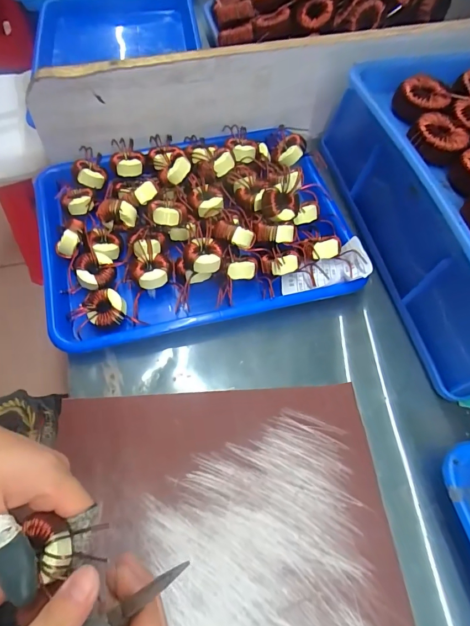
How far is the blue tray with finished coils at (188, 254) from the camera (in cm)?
43.6
